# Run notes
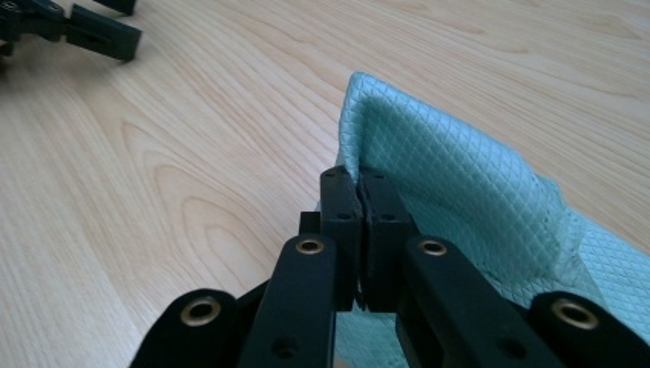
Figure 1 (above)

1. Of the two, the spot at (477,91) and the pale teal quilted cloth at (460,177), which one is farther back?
spot at (477,91)
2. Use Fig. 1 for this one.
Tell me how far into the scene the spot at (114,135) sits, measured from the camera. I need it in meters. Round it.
0.20
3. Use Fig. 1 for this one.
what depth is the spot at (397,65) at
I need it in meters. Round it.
0.22
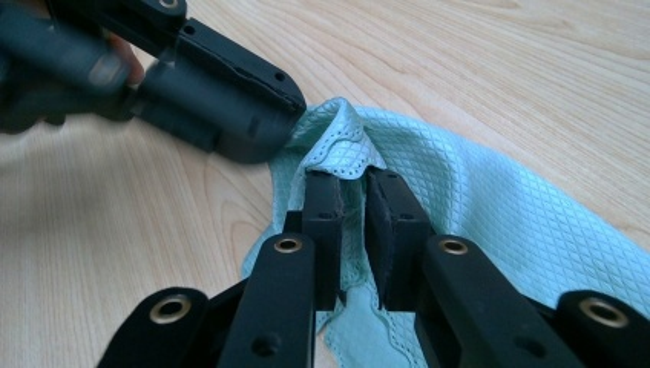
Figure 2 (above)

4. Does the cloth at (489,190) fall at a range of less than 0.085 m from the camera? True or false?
false
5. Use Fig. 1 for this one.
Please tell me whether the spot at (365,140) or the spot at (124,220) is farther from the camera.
spot at (124,220)
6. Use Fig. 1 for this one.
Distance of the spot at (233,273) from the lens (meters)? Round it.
0.15
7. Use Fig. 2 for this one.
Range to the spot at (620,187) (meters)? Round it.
0.14
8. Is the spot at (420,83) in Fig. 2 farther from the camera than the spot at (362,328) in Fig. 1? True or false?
true
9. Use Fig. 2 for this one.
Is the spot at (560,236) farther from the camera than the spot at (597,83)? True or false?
false
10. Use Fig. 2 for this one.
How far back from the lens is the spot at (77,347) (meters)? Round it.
0.14
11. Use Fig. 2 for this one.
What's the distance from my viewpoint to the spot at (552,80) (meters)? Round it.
0.18
